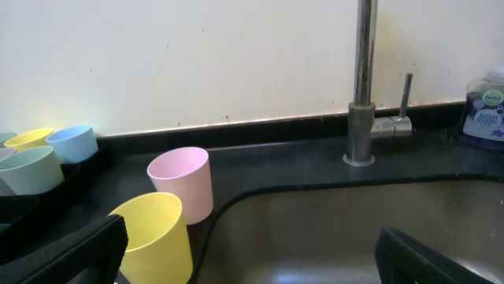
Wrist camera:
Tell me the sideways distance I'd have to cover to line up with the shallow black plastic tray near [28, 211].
12.5 in to the left
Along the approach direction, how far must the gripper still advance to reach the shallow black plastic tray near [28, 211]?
around 6.0 in
